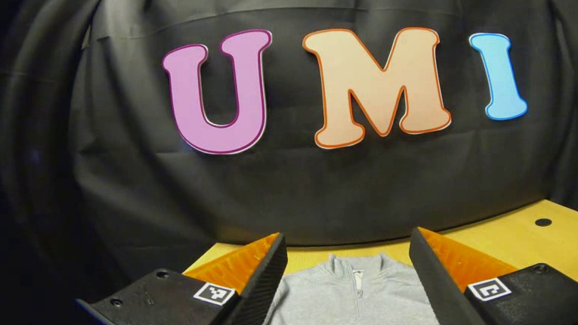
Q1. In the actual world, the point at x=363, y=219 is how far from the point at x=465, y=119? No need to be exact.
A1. about 40 cm

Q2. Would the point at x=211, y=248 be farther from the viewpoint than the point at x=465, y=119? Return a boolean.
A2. true

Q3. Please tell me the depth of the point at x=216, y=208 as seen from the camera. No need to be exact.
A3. about 64 cm

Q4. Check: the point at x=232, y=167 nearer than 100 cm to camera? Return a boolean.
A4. true

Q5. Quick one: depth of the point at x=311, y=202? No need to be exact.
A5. about 62 cm

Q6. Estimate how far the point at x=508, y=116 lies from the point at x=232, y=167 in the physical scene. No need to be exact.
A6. about 75 cm

